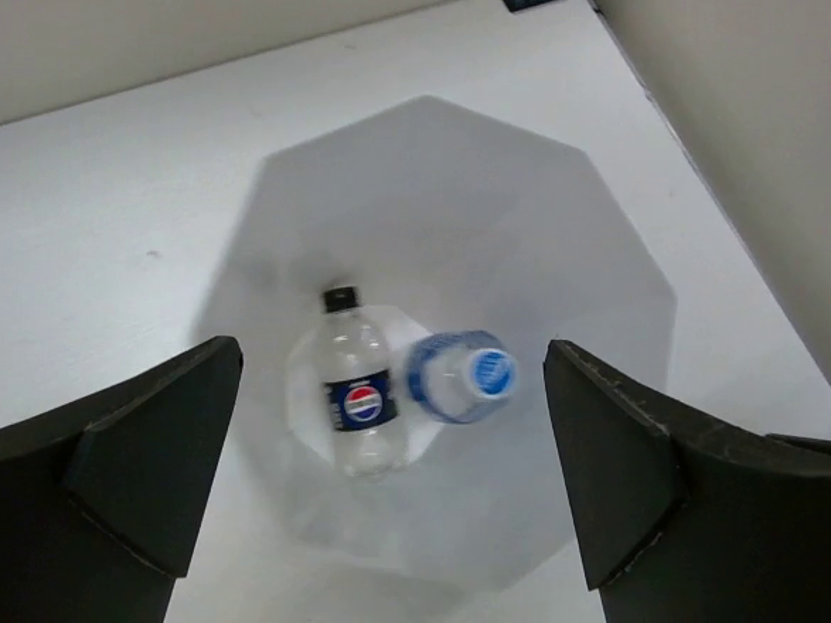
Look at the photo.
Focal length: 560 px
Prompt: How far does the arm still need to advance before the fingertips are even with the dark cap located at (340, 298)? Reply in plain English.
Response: Along the gripper's pointing direction, the dark cap located at (340, 298) lies ahead of the fingertips by 22.1 cm.

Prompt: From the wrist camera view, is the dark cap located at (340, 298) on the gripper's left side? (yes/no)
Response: Yes.

